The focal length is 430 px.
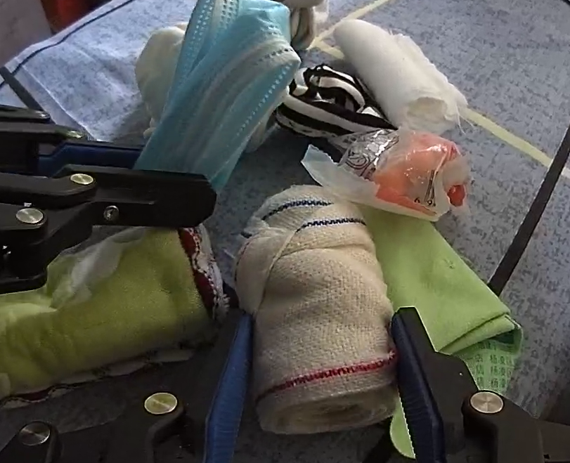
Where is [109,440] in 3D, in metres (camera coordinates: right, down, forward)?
(-0.033, 0.039, 0.069)

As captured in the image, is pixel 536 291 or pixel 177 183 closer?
pixel 177 183

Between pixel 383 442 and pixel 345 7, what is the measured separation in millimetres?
284

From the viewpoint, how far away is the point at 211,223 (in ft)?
0.615

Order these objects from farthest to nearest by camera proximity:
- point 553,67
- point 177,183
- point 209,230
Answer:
point 553,67, point 209,230, point 177,183

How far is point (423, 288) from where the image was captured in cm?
14.9

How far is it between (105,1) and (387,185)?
0.359 metres

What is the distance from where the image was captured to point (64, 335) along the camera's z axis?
124 millimetres

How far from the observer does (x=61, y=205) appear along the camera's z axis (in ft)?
0.343

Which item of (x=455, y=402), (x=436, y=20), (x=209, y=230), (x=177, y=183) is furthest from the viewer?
(x=436, y=20)

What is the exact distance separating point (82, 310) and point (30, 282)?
40 mm

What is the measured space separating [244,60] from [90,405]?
13.4cm

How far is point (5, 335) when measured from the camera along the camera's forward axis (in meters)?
0.124

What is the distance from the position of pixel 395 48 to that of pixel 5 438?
26.3 cm

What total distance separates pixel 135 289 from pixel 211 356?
49 millimetres

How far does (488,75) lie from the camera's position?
0.238 meters

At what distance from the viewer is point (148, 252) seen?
0.469 feet

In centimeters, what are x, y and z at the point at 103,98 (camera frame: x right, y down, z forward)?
(-11.3, -8.0, 24.2)

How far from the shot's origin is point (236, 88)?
0.378 feet

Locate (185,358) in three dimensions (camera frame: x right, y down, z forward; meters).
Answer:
(-0.036, 0.045, 0.146)

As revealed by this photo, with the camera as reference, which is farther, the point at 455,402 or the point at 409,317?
the point at 409,317

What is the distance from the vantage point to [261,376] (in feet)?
0.367
